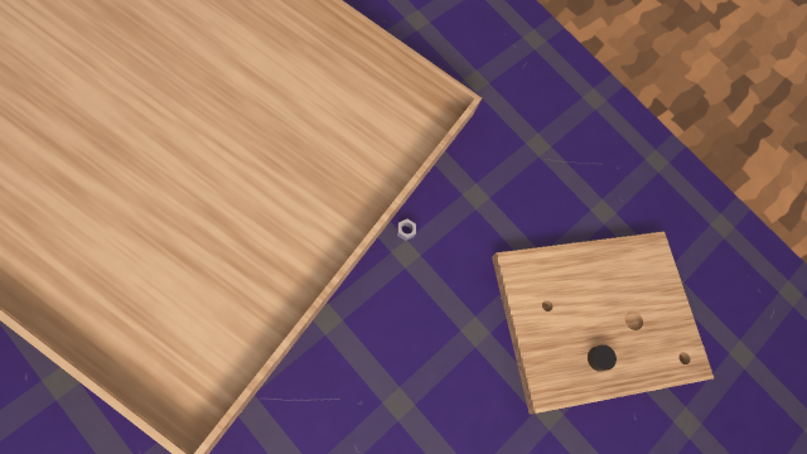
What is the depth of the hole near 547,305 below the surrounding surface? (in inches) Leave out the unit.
0.2

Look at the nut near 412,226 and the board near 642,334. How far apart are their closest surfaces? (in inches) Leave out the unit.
1.8

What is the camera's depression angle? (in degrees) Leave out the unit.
67

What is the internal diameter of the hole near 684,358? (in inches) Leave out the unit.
0.3

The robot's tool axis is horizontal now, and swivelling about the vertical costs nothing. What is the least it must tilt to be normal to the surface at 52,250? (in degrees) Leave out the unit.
90

